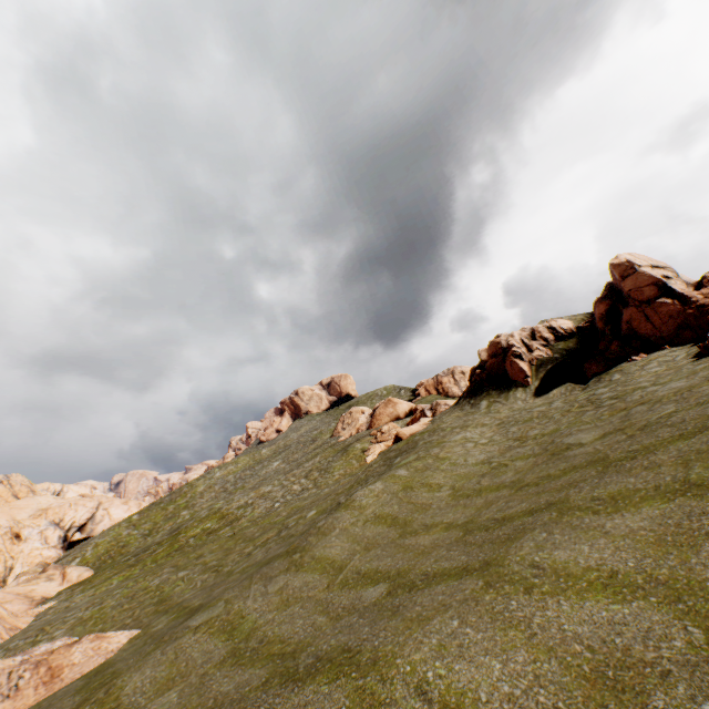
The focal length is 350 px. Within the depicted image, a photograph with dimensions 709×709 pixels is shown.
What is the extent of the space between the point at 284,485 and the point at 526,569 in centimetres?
4955

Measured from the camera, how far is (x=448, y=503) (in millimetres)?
14125

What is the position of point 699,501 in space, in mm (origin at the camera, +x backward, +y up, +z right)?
(-6469, -2678, 6297)

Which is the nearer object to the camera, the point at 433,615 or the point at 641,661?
the point at 641,661

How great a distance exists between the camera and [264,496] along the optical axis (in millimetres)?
49531

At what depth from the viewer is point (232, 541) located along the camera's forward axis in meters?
29.3

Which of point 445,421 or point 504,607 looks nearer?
point 504,607

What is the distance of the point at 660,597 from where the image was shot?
4.77 m

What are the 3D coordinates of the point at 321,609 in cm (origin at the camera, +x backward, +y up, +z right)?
(-916, -660, -84)

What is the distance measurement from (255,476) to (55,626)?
4994 centimetres

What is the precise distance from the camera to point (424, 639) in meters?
5.36

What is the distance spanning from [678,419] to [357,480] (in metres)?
21.3

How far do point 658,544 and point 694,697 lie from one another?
315 centimetres

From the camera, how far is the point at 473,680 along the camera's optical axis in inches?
174

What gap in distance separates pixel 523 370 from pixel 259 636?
2667 centimetres

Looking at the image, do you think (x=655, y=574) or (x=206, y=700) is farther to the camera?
(x=206, y=700)

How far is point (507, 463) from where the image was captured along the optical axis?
16.3 m

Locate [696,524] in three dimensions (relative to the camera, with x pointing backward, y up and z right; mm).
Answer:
(-5949, -2854, 5735)

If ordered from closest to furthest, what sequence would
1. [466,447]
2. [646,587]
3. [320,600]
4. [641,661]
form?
[641,661]
[646,587]
[320,600]
[466,447]

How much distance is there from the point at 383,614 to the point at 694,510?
6.05m

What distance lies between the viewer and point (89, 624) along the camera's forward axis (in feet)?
69.8

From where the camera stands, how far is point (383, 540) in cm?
1266

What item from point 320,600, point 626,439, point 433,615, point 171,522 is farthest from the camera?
point 171,522
